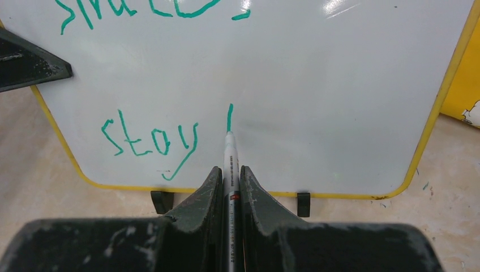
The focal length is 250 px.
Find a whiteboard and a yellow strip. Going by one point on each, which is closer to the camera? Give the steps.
Whiteboard: at (325, 68), depth ≈ 18.3 cm
Yellow strip: at (467, 31), depth ≈ 15.9 cm
Comparison: 15.9 < 18.3
Answer: yellow strip
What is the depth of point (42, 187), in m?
0.33
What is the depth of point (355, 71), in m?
0.18
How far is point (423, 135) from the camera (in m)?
0.20
